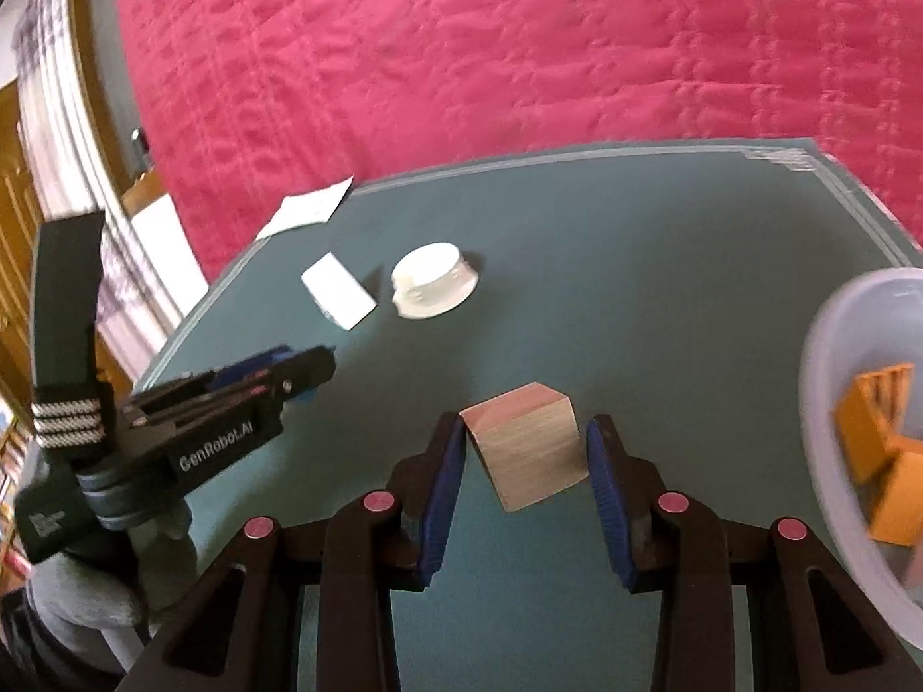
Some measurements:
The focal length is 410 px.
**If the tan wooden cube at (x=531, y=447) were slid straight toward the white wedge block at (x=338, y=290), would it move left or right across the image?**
Left.

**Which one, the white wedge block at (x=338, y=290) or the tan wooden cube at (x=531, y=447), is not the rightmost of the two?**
The white wedge block.

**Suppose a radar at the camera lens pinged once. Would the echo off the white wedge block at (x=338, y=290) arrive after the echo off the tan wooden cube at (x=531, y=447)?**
Yes.

